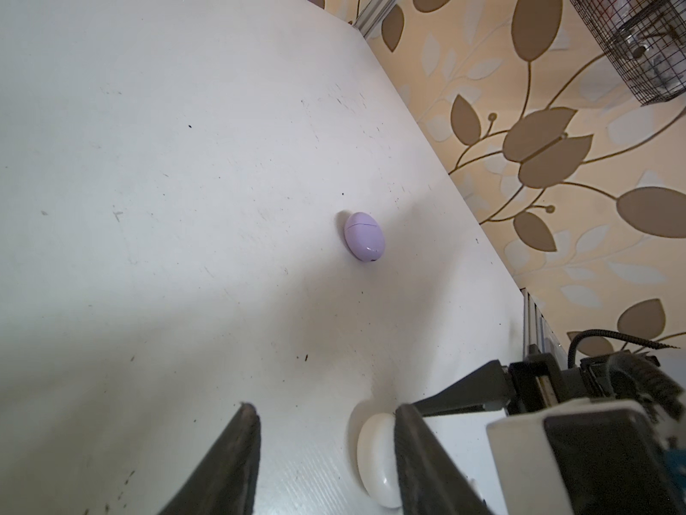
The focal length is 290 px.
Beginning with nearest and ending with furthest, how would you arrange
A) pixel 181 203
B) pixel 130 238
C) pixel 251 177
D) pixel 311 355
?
pixel 130 238 < pixel 181 203 < pixel 311 355 < pixel 251 177

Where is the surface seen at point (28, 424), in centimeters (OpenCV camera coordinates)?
(-11.6, 5.8, 10.0)

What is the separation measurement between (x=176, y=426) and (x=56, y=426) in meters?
0.04

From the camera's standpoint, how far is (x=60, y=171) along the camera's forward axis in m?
0.14

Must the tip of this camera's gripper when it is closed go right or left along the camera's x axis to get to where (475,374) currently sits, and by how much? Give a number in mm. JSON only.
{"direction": "right", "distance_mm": 94}

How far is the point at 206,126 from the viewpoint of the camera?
22.0cm

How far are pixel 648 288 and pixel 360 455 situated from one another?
0.75 metres

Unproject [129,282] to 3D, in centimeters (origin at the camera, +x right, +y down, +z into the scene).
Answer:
(-10.9, 1.2, 14.1)

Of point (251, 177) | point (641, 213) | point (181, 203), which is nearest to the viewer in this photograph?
point (181, 203)

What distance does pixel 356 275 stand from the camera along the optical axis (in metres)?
0.28

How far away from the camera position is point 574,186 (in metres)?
0.63

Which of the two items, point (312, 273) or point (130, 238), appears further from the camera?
point (312, 273)

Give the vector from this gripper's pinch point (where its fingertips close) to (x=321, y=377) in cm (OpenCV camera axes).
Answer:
(-1.1, 2.8, 10.4)

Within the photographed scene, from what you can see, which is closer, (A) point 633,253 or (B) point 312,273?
(B) point 312,273

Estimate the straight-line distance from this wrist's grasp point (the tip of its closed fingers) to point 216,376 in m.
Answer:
0.09

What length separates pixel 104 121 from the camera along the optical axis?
0.17m

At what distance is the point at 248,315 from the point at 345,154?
0.25m

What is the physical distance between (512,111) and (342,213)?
0.56 meters

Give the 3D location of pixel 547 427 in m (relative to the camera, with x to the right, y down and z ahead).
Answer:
(0.076, 0.060, 0.112)

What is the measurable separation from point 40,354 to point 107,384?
27mm

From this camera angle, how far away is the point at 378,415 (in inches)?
8.47

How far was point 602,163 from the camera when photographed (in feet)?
1.97

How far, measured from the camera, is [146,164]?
173 millimetres

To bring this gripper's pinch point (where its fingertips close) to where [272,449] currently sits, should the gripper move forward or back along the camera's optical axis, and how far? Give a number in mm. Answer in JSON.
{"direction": "forward", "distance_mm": 62}

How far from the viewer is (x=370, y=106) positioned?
50.5cm

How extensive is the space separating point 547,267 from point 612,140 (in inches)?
10.46
